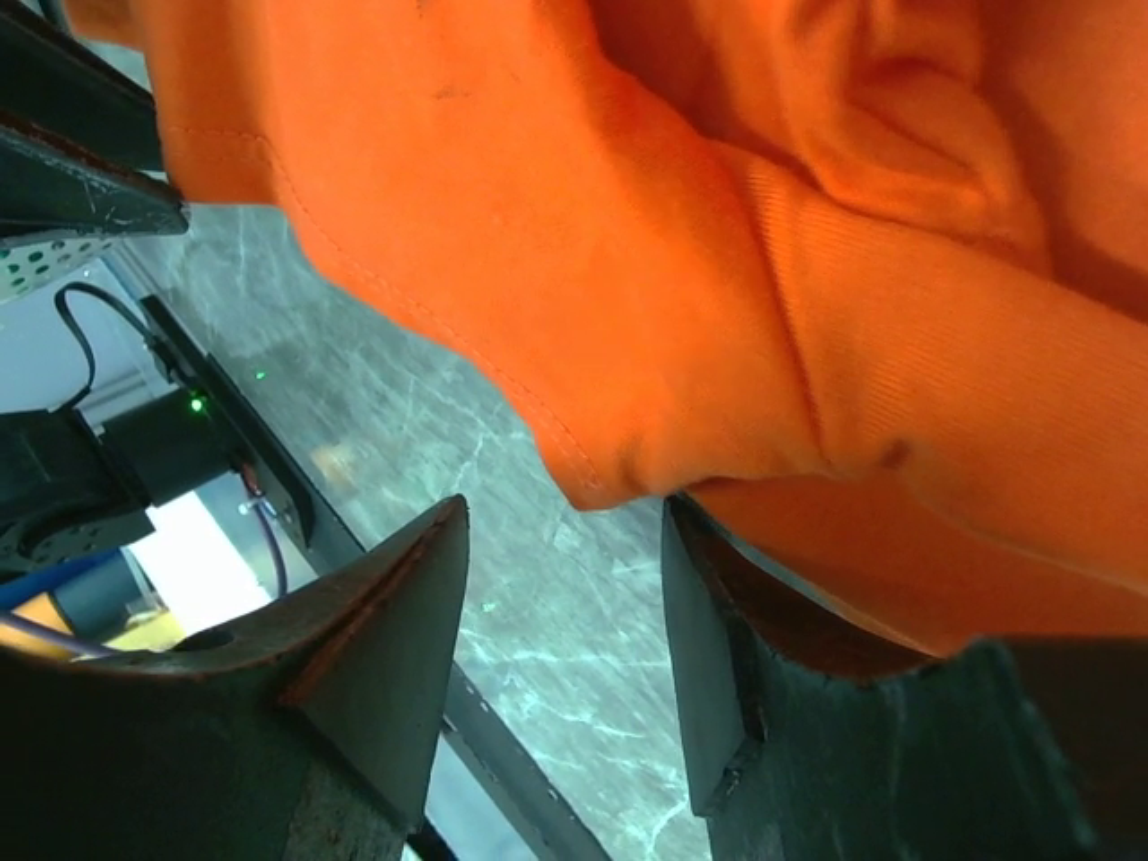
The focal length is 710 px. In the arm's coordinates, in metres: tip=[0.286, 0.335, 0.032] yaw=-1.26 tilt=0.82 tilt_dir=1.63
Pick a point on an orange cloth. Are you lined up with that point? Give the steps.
Orange cloth: pixel (730, 234)
Spot straight below the gripper: (568, 510)
Gap right in the image ≈ 0.035 m
Gap up in the image ≈ 0.074 m
Image right, in the arm's axes = (cos(yaw), sin(yaw)) = (cos(-1.26), sin(-1.26)) = (0.306, -0.952)
Image up, in the arm's axes = (-sin(yaw), cos(yaw)) = (0.952, 0.306)
Move = gap right × image right + gap up × image up = 0.035 × (0.306, -0.952) + 0.074 × (0.952, 0.306) = (0.081, -0.011) m
Target = tip + move = (0.286, 0.335) + (0.081, -0.011) = (0.367, 0.324) m
Distance to move = √(0.081² + (-0.011)²) = 0.082 m
Lined up (within 0.02 m)? 0.082 ≥ 0.02, so no
